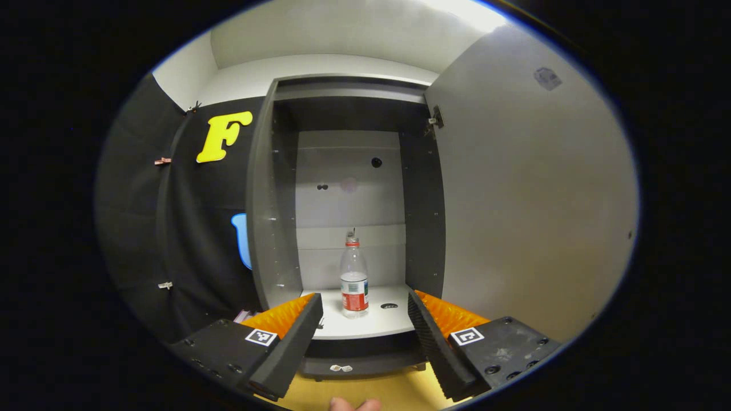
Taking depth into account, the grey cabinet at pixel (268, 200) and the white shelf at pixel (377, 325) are 15.7 inches apart.
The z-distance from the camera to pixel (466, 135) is 10.7 inches.
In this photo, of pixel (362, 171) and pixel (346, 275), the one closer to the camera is pixel (346, 275).
